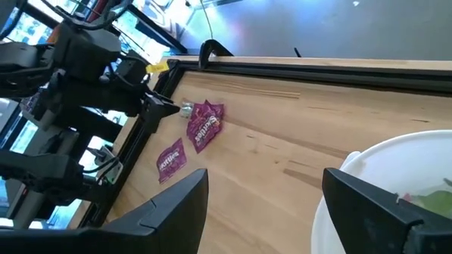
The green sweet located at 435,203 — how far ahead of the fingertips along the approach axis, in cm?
6.9 cm
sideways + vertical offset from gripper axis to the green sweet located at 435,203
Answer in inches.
5.6 in right, then 2.5 in down
